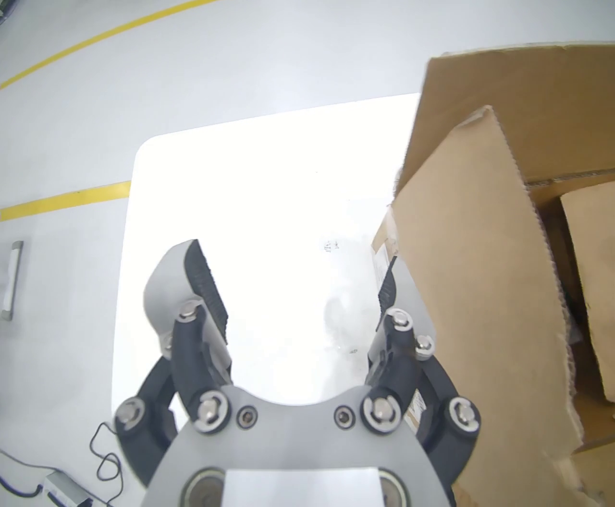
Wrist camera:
What is the distance between the camera and the point at (249, 367) in cm?
36.4
please estimate depth for the point at (87, 245)
Measure in cm.
122.3
For the point at (160, 122) and the point at (244, 127), which is farther from the camera?
point at (160, 122)
Which sits further from the lens, the point at (377, 176) or the point at (519, 128)?
point at (377, 176)
Tell me the distance from the viewpoint to the point at (343, 290). Measure in cm.
36.6
Measure how far the point at (377, 176) and the point at (160, 122) are from each other. Measure in cm.
144.4
Straight-line distance, the point at (244, 127) to the point at (343, 290) in cm?
37.3
how far apart the point at (249, 367) and the point at (519, 128)
Measure in cm.
41.8
